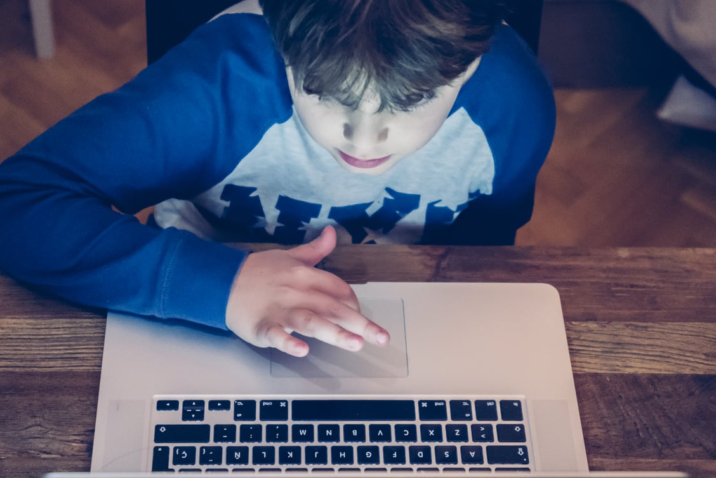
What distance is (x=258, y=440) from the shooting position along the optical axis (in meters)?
0.74

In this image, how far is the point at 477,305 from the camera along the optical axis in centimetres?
84

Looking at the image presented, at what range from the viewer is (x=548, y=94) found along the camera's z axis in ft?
3.23

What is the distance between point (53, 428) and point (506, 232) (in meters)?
0.55

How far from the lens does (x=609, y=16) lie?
5.88 feet

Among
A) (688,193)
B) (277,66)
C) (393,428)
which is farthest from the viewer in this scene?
(688,193)

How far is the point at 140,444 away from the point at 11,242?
0.21 meters

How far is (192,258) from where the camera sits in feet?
2.60

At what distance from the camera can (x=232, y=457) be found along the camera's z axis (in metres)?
0.73

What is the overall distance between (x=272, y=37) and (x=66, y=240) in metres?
0.25

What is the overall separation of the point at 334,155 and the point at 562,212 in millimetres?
981

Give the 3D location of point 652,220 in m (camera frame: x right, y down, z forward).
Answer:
(0.56, -0.04, 1.80)

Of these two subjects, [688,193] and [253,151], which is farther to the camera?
[688,193]

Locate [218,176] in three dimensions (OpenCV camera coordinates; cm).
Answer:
(-14, -6, 96)

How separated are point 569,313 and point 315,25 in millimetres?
339

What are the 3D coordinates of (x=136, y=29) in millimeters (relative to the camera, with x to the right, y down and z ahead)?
(-469, -444, 1986)

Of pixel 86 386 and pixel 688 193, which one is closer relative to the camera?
pixel 86 386

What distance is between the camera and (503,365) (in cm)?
80

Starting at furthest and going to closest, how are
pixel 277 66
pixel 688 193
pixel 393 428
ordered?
1. pixel 688 193
2. pixel 277 66
3. pixel 393 428

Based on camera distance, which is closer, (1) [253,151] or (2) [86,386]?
(2) [86,386]

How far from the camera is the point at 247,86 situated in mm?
894

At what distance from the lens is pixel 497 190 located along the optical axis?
1033 millimetres

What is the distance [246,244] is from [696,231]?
1197 millimetres
